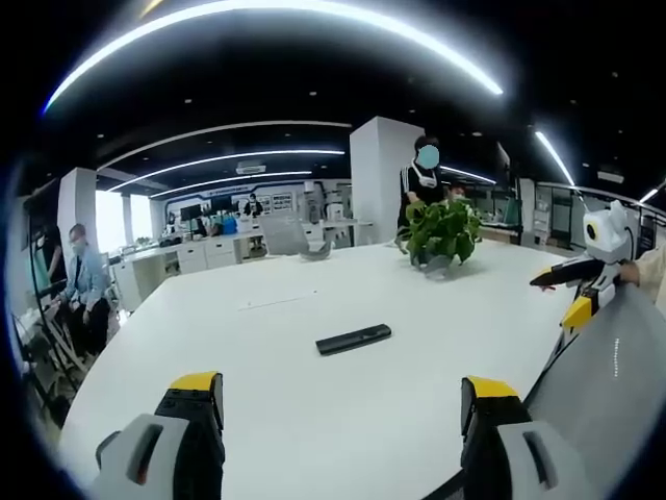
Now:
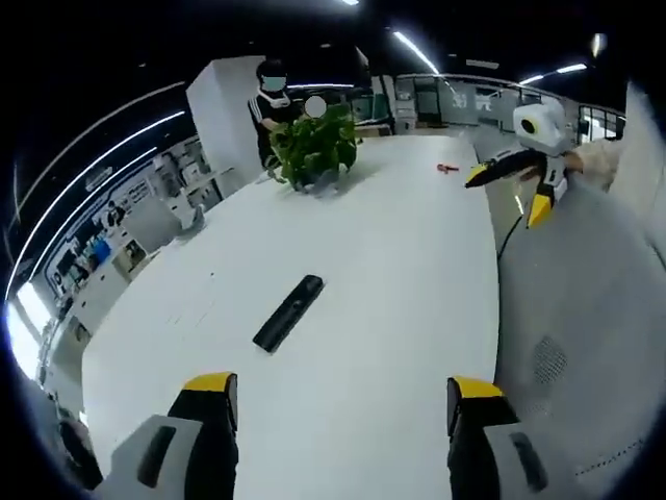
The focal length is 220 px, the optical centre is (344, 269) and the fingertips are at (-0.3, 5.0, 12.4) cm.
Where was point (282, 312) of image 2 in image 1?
[349, 337]
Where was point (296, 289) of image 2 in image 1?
[369, 328]
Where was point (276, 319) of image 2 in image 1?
[342, 338]
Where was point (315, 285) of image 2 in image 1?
[384, 333]
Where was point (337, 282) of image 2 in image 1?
[403, 338]
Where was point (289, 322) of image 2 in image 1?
[352, 344]
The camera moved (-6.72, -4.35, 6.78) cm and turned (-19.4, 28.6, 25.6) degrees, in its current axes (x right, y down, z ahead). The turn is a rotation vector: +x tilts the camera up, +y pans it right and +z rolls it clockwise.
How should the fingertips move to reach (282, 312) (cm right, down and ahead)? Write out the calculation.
Same point in image 1: (349, 337)
Lens distortion: too large to triangulate
Estimated depth ≈ 32.2 cm
Right of the camera ≈ -9.5 cm
Down from the camera ≈ 6.6 cm
From the fingertips = (right, down, depth) − fingertips = (-9.5, 6.6, 32.2) − (-0.3, 5.0, 12.4) = (-9.2, 1.6, 19.8) cm
Between the fingers? no
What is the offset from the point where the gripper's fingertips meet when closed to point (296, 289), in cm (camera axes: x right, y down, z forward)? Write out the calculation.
Same point in image 1: (369, 328)
Lens distortion: too large to triangulate
Estimated depth ≈ 35.5 cm
Right of the camera ≈ -8.0 cm
Down from the camera ≈ 3.2 cm
From the fingertips = (right, down, depth) − fingertips = (-8.0, 3.2, 35.5) − (-0.3, 5.0, 12.4) = (-7.7, -1.8, 23.1) cm
Between the fingers? no
